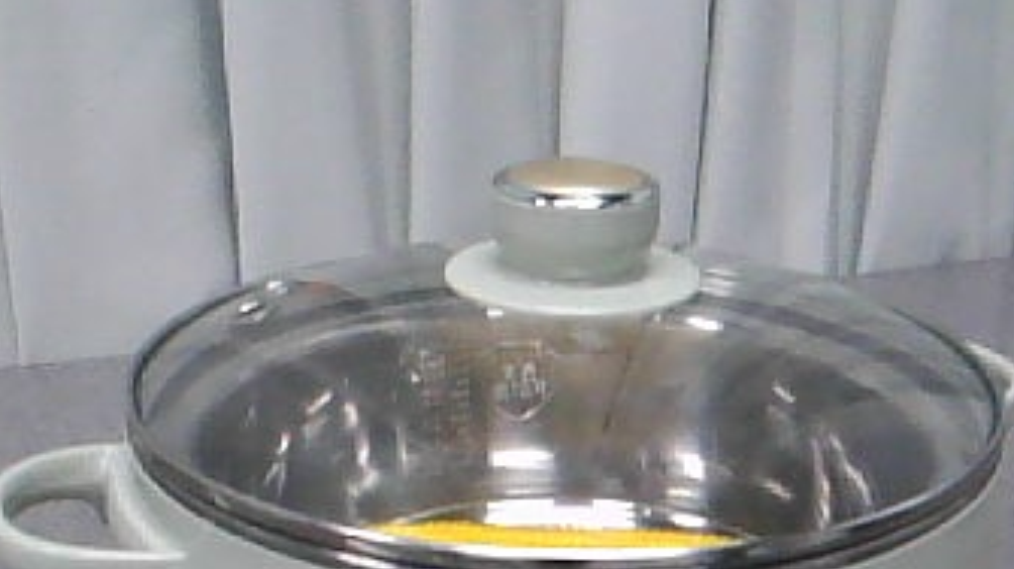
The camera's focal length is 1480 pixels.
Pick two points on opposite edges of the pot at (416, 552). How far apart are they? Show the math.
Physical span ≈ 23.6 cm
Opposite edges: (9, 564), (998, 520)
Span in the image = sqrt((998 - 9)^2 + (564 - 520)^2) = 990 px
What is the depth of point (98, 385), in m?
0.761
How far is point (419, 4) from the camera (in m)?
0.793
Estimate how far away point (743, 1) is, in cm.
87.7
